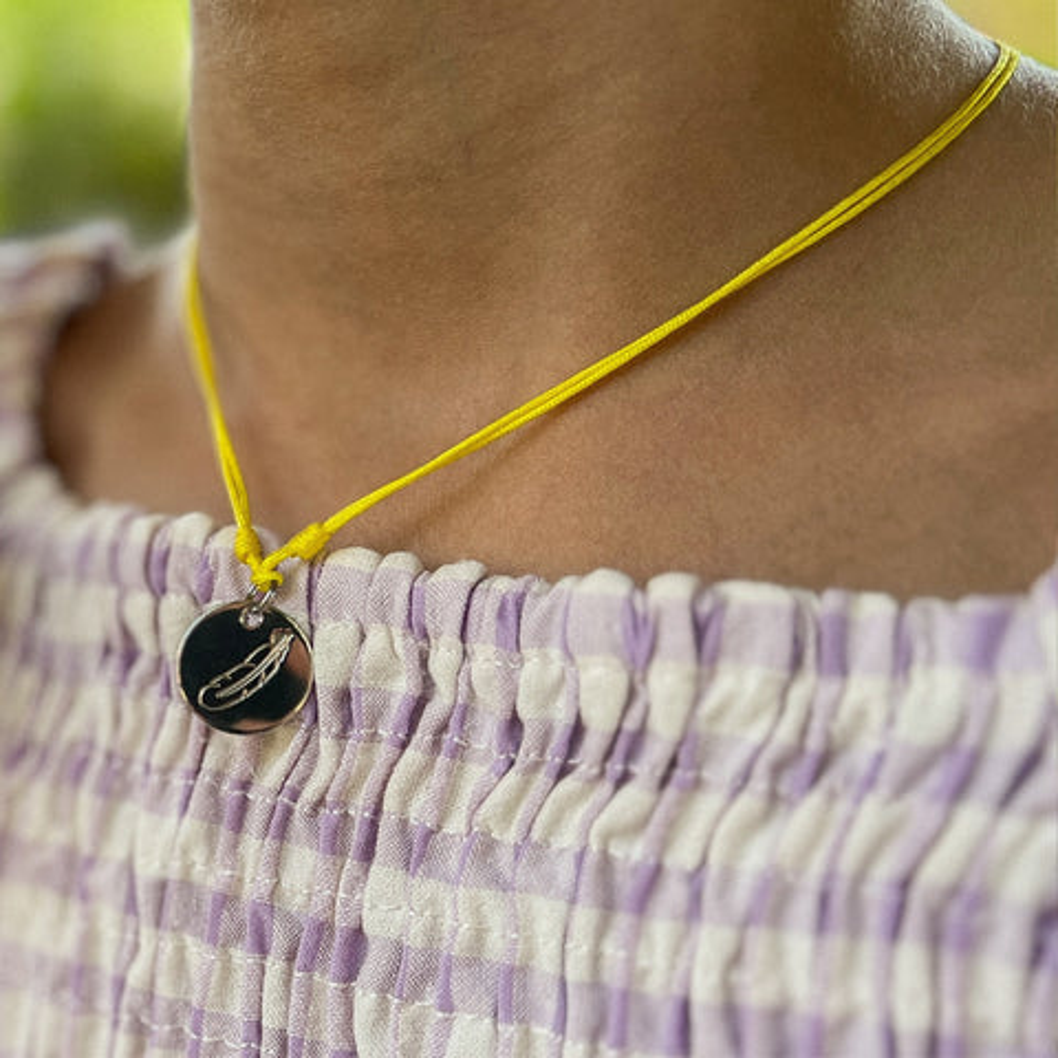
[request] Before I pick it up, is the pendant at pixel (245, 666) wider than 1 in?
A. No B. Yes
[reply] A
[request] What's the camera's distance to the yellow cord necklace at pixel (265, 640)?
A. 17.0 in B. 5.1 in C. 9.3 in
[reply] C
